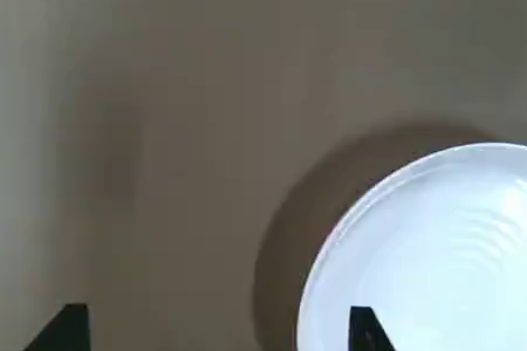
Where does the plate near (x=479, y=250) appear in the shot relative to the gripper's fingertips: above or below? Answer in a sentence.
The plate near (x=479, y=250) appears above the gripper's fingertips in the shot.
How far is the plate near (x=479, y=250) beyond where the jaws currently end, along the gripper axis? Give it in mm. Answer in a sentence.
The along-axis distance from the fingertips to the plate near (x=479, y=250) works out to 88 millimetres.
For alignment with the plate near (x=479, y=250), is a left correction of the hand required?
No.
